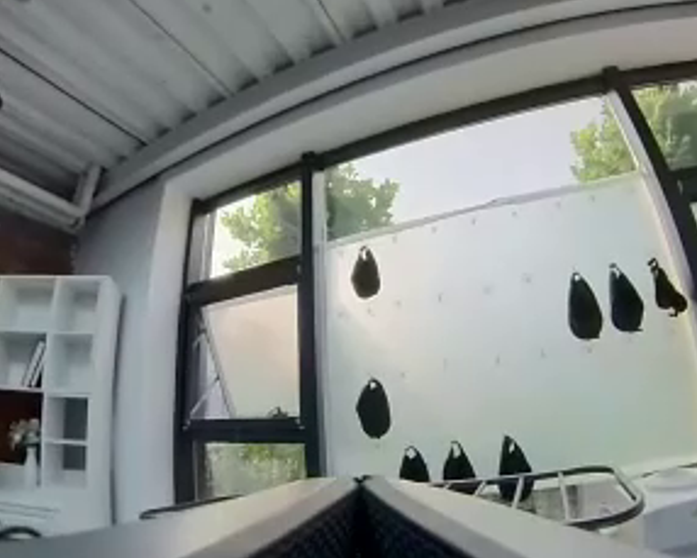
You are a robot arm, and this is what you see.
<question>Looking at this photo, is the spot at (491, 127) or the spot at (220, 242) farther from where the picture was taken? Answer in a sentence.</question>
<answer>The farther one is the spot at (220, 242).</answer>
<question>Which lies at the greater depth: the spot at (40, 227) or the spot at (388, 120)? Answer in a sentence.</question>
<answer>The spot at (40, 227) is the farther one.</answer>
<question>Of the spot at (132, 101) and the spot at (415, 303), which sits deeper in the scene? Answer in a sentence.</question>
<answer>The spot at (132, 101) lies farther out.</answer>
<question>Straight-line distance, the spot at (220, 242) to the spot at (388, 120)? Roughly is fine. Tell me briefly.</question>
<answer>About 1.3 m apart.</answer>
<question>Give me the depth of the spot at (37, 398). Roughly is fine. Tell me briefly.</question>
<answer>About 1.7 m from the camera.</answer>
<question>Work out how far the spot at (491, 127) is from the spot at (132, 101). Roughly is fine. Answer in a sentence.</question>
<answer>It's about 2.0 m.</answer>
